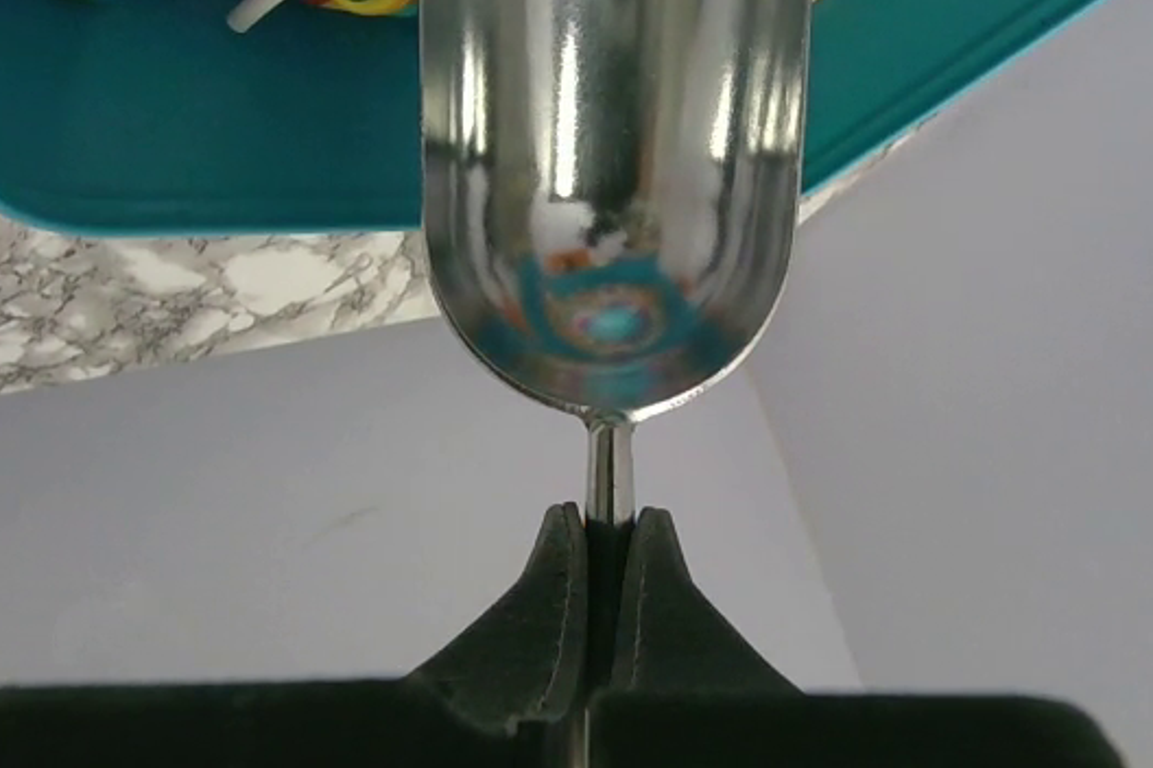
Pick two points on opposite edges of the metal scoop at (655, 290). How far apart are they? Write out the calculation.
Real span ≈ 5.2 cm
Edge pixels: (435, 290), (780, 290)
Span in pixels = 780 - 435 = 345 px
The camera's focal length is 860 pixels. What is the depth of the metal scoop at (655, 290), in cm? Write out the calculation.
Depth = focal length · real span / span in pixels = 860 · 5.2 / 345 = 13.0 cm
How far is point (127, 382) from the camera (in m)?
0.390
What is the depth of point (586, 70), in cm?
11.6
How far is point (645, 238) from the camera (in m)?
0.126
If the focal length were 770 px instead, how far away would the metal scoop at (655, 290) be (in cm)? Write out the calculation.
Depth = focal length · real span / span in pixels = 770 · 5.2 / 345 = 11.6 cm
